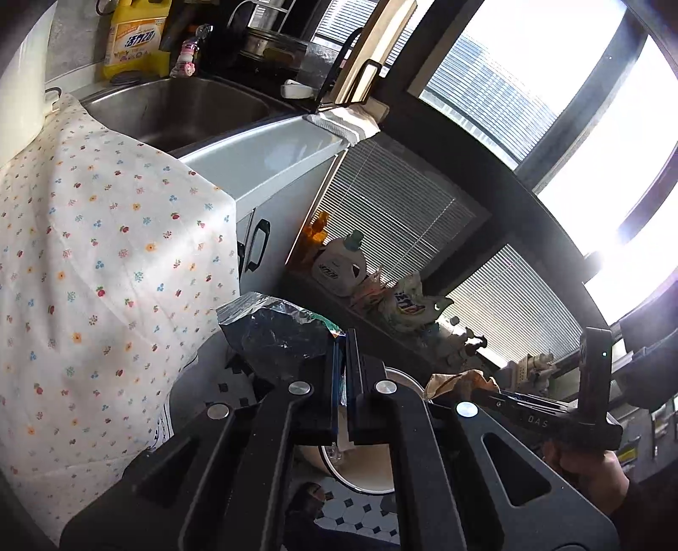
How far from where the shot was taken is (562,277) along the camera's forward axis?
61.9cm

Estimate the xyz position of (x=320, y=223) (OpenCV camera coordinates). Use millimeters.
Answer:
(-56, -146, 784)

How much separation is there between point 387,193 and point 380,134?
18.1 cm

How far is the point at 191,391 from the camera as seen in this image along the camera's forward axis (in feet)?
1.803

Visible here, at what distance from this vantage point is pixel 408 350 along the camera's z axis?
93.5cm

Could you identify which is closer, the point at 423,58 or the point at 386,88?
the point at 423,58

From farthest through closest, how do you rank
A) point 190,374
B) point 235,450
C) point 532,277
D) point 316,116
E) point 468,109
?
point 532,277 > point 468,109 > point 190,374 > point 316,116 > point 235,450

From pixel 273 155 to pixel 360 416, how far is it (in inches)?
12.27

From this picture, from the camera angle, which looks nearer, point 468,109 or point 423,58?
point 423,58

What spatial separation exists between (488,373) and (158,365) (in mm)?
1200

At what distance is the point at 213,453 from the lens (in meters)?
0.049

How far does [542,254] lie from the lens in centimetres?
61.8

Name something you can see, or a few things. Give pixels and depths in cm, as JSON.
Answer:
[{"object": "dark foil snack wrapper", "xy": [275, 335], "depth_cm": 12.6}, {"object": "sink", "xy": [178, 109], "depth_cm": 41.5}, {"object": "bin", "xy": [364, 470], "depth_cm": 45.0}, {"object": "brown paper", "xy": [462, 379], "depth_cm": 24.4}]

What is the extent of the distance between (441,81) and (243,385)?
4.014 ft

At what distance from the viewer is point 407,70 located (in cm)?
47.2

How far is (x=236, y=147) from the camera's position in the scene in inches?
10.96

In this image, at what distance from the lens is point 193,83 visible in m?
0.384

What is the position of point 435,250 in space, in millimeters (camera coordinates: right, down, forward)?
(309, -68, 791)
